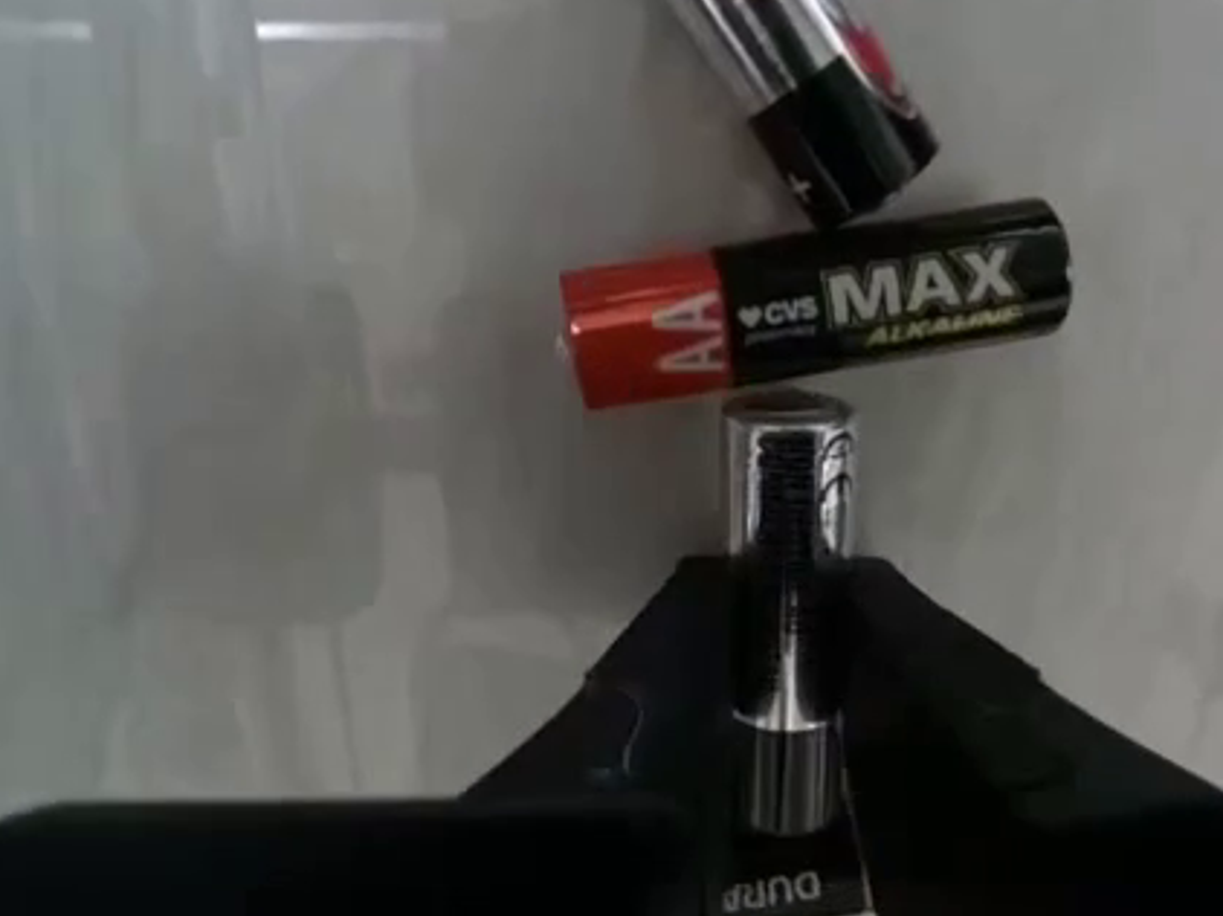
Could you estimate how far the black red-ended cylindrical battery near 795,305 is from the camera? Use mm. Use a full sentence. From the viewpoint of this photo, the black red-ended cylindrical battery near 795,305 is 88 millimeters away.
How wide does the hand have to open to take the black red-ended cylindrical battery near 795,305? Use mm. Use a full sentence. Measured across, the black red-ended cylindrical battery near 795,305 comes to 13 millimeters.
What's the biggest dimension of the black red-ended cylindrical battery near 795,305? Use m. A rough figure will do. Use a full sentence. The length of the black red-ended cylindrical battery near 795,305 is about 0.05 meters.
